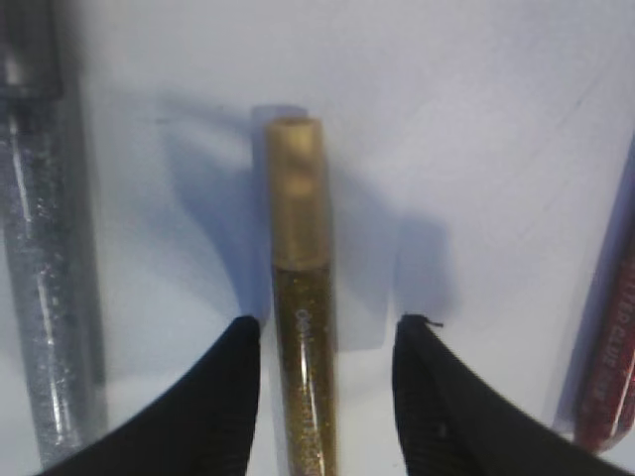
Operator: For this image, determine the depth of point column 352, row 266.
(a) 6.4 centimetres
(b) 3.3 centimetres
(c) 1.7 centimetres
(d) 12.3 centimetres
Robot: d
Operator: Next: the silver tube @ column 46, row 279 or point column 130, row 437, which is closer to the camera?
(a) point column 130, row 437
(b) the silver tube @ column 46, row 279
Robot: a
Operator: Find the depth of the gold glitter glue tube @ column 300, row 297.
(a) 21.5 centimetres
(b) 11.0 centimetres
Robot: b
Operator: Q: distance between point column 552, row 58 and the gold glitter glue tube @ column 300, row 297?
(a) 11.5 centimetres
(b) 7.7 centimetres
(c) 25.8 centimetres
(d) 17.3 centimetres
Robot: b
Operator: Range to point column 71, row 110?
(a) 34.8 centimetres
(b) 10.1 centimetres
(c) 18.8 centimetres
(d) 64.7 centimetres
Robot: b
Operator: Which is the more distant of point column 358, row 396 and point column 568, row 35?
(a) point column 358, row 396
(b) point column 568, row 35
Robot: a
